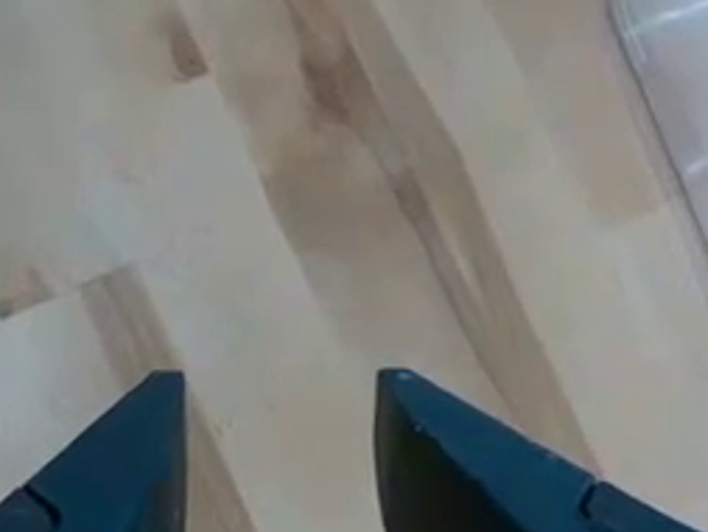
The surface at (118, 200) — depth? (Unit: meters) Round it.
Estimated at 0.27 m.
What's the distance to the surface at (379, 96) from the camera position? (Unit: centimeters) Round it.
It's about 28 cm away.
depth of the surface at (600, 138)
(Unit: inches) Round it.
That's 12 in.
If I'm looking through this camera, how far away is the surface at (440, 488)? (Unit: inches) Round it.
It's about 3 in away.
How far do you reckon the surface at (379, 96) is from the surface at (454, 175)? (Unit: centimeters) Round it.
Close to 3 cm.
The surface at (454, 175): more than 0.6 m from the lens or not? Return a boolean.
false
